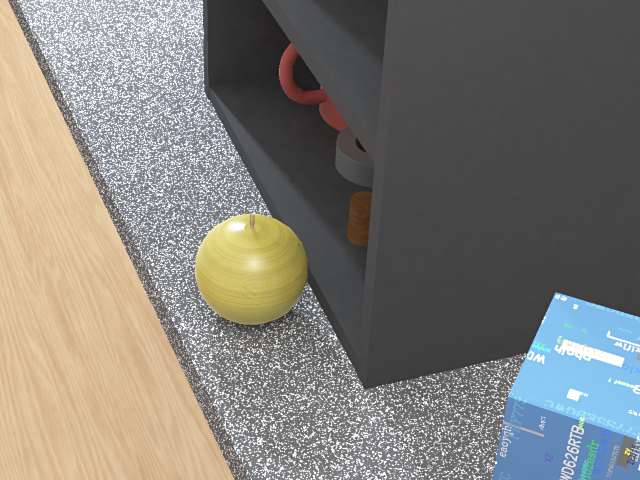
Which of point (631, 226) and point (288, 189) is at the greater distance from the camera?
Point (288, 189).
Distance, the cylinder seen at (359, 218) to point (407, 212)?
14.9 cm.
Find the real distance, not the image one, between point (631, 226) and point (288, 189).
25.1 cm.
